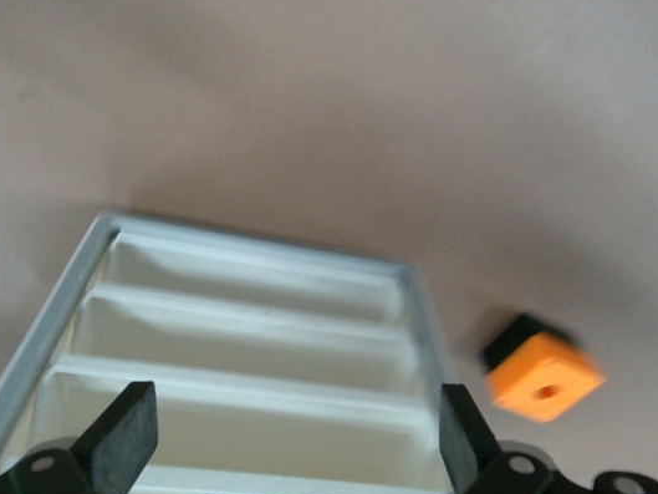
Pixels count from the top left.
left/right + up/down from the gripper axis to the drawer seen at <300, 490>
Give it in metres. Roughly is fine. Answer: left by 0.01 / down by 0.09
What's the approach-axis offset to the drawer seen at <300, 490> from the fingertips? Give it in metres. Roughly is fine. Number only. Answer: 0.09
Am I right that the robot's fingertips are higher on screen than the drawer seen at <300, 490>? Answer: yes
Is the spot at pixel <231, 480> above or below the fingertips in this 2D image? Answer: below
